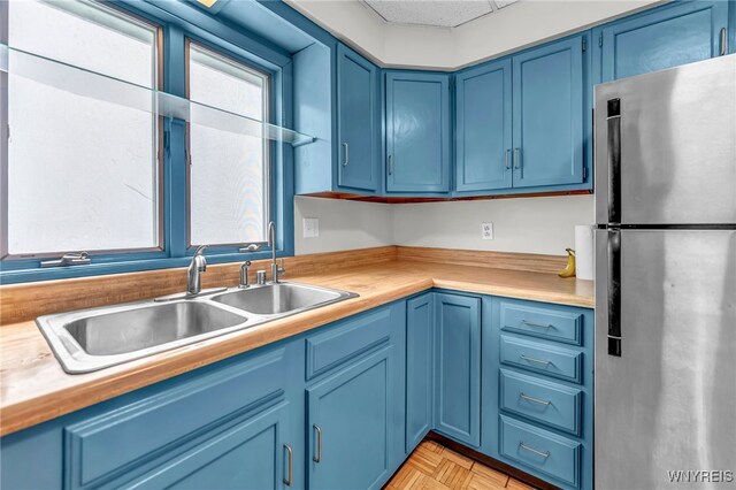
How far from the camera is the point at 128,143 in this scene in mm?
1324

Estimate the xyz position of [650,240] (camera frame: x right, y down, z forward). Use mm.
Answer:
(955, -14, 1080)

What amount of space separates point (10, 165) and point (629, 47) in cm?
255

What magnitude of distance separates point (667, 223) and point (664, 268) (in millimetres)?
149

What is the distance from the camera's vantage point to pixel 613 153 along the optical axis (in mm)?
1146

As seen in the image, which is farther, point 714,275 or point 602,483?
point 602,483

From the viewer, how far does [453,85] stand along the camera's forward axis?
2.04 meters

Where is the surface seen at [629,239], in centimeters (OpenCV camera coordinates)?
(91, -2, 112)

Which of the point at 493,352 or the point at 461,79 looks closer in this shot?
the point at 493,352

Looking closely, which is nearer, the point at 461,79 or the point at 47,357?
the point at 47,357

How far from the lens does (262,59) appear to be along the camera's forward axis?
169 cm

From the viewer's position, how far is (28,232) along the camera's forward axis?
1097 mm

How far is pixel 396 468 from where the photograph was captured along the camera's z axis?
151cm

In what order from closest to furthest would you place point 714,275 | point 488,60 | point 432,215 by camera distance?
point 714,275
point 488,60
point 432,215

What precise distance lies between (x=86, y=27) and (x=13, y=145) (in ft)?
1.80

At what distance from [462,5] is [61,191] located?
6.93 ft

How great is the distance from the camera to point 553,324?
140cm

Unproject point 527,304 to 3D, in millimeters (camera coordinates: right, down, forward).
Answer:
(726, 270, 1457)

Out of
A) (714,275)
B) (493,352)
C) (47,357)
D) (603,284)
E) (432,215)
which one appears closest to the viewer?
(47,357)

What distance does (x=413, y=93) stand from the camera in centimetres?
202

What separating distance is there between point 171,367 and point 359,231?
169 cm

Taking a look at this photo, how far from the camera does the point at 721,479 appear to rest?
1.00 meters

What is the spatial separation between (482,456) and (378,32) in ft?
7.98
